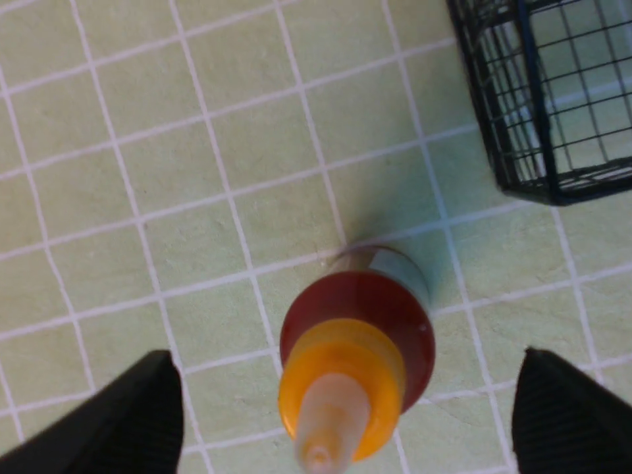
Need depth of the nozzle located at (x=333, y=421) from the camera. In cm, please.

12.0

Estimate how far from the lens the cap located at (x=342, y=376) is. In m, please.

0.132

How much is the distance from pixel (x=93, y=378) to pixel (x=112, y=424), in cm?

23.6

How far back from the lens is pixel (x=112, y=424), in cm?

8.7

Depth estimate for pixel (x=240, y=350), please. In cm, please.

29.0

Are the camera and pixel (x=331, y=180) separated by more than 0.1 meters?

Yes.

